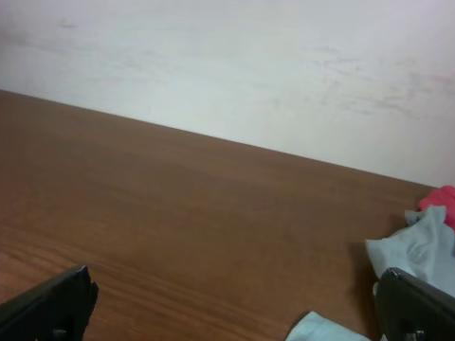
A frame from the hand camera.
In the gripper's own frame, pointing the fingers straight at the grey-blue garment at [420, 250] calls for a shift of 21.4 cm right and 16.2 cm down.
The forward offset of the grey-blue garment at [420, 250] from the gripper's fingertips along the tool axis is 21.4 cm.
